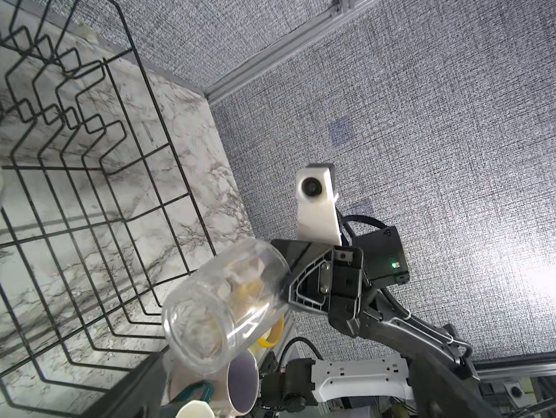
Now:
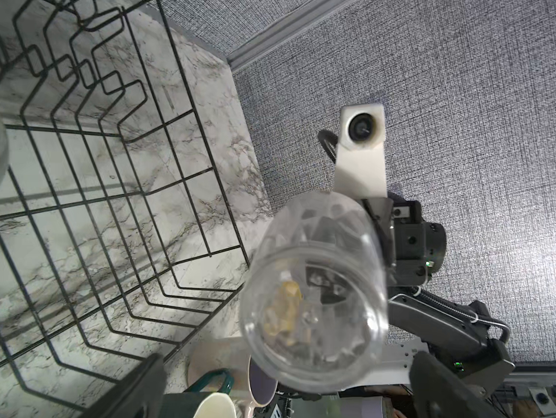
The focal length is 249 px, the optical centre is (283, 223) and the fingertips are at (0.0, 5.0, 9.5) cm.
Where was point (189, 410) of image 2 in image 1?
out of view
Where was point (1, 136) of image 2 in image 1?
out of view
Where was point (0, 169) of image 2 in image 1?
out of view
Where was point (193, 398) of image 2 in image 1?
[174, 408]
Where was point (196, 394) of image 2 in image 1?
[177, 403]
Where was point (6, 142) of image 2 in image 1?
[3, 182]
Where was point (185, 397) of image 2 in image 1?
[166, 406]
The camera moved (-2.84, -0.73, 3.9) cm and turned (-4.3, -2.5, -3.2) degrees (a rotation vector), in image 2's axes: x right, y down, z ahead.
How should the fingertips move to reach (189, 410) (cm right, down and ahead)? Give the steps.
Same point in image 1: out of view, so can't triangulate
Estimated depth ≈ 25.6 cm
Right of the camera ≈ -9.7 cm
Down from the camera ≈ 18.0 cm
Offset = (right, down, depth) − fingertips = (-9.7, 18.0, 25.6) − (0.0, 5.0, 9.5) = (-9.7, 13.0, 16.1) cm
Between the fingers? no
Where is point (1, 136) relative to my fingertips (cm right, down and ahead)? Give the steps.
Same point in image 1: out of view, so can't triangulate
Estimated depth ≈ 15.0 cm
Right of the camera ≈ -17.1 cm
Down from the camera ≈ -5.0 cm
Offset = (right, down, depth) − fingertips = (-17.1, -5.0, 15.0) − (0.0, 5.0, 9.5) = (-17.1, -10.0, 5.5) cm
Between the fingers? no
